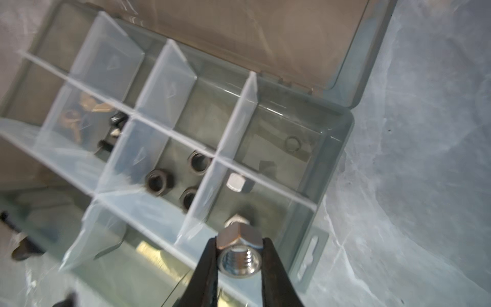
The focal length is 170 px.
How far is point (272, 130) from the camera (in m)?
0.17
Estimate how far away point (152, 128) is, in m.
0.16
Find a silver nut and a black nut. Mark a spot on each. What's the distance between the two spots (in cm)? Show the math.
Silver nut: at (239, 240), depth ≈ 8.1 cm
Black nut: at (159, 179), depth ≈ 17.7 cm
Difference in the image plane ≈ 8.3 cm
Depth difference = 17.7 - 8.1 = 9.6 cm
Straight-line distance = sqrt(difference in the image plane^2 + depth difference^2) = sqrt(8.3^2 + 9.6^2) = 12.7 cm
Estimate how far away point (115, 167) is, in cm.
13.6
